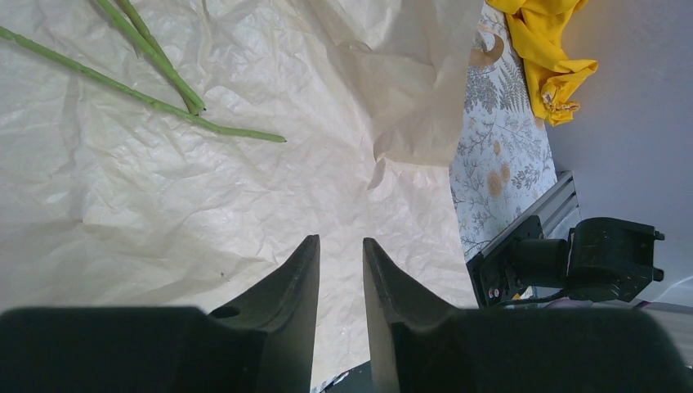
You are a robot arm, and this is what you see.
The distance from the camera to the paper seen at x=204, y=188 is 226 millimetres.
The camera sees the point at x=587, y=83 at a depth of 618 millimetres.
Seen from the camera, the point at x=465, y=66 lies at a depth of 233 millimetres.
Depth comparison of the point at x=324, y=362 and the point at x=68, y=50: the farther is the point at x=324, y=362.
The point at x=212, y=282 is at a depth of 217 millimetres.
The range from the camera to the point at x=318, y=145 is 287 millimetres.
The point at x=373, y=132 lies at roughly 316 millimetres from the camera.
